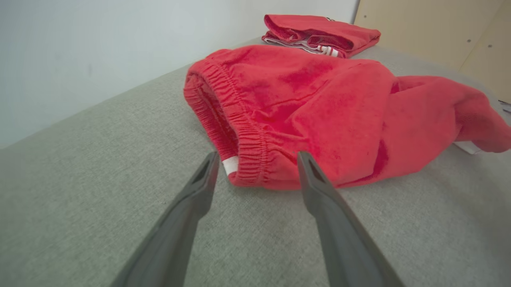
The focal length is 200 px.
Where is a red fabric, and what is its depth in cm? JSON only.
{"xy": [350, 38], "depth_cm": 32.4}
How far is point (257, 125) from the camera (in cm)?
15.4
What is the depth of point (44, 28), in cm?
29.6
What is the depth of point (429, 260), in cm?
13.8
